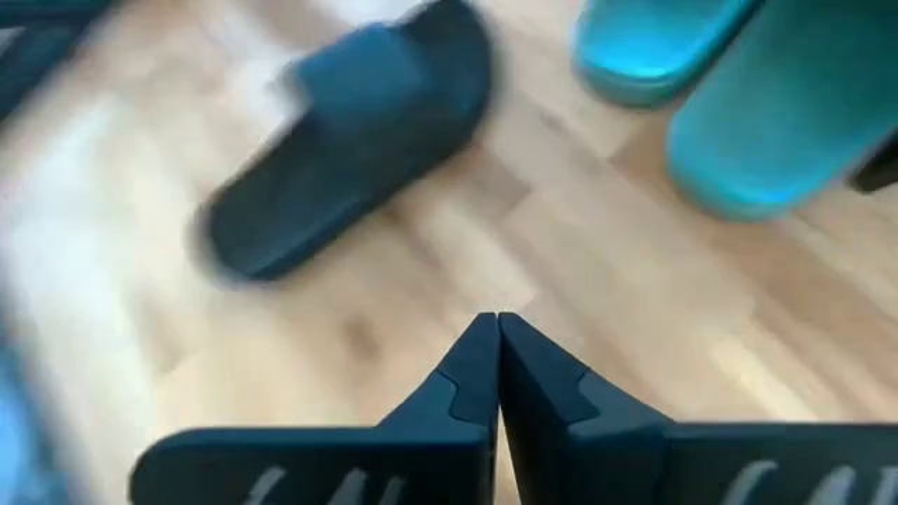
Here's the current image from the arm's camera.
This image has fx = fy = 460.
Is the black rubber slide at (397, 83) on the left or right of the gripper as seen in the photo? Left, no doubt.
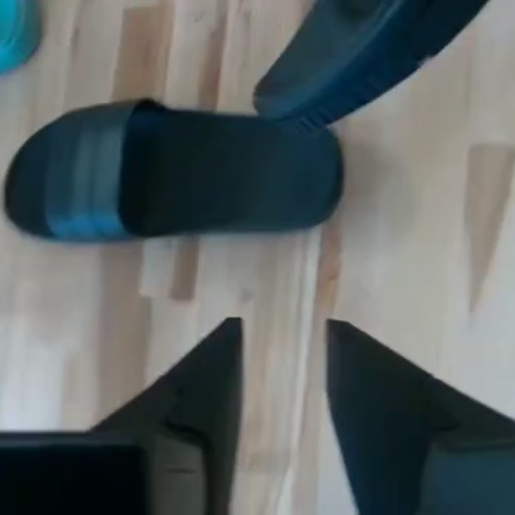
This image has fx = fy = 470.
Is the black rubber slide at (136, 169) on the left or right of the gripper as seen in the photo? Left, no doubt.
